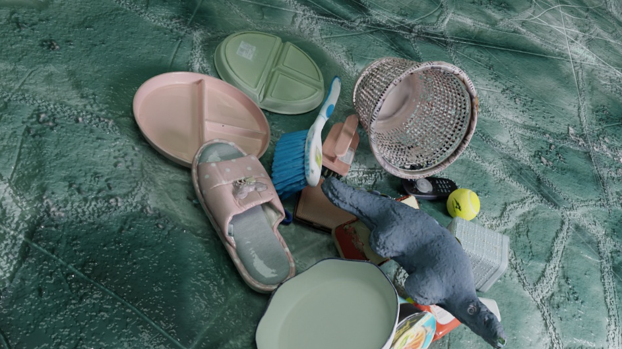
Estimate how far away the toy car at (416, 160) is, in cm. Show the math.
Edge pixels: (403, 162), (436, 162)
True span ≈ 6.9 cm
Span in the image = 436 − 403 = 33 px
Focal length ≈ 610 px
Distance = focal length × true span ÷ span in the image = 610 × 6.9 ÷ 33 = 127.5 cm
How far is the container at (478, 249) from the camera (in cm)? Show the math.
Edge pixels: (454, 217), (488, 289)
True span ≈ 14.5 cm
Span in the image = √((488 − 454)² + (289 − 217)²) = 80 px
Distance = focal length × true span ÷ span in the image = 610 × 14.5 ÷ 80 = 110.6 cm
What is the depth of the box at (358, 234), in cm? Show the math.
Edge pixels: (335, 247), (419, 208)
True span ≈ 15.6 cm
Span in the image = √((419 − 335)² + (247 − 208)²) = 93 px
Distance = focal length × true span ÷ span in the image = 610 × 15.6 ÷ 93 = 102.3 cm
